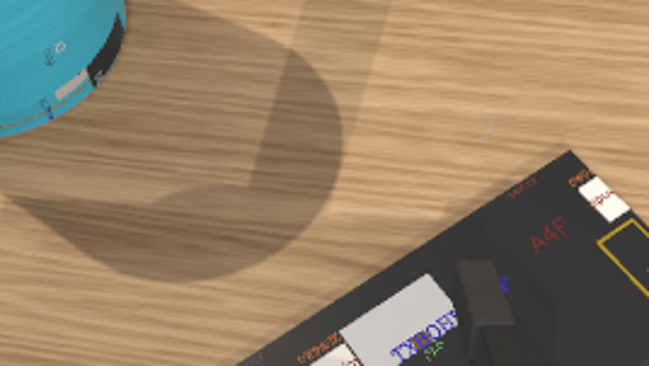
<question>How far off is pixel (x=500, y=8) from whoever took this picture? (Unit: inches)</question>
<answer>10.0</answer>
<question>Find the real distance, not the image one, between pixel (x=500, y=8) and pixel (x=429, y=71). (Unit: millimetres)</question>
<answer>27</answer>
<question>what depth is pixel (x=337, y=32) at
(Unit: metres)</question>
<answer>0.252</answer>
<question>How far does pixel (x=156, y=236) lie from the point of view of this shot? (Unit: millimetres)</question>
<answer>224</answer>
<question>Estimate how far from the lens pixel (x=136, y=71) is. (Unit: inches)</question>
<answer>9.8</answer>
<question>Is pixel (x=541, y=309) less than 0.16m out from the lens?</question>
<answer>no</answer>
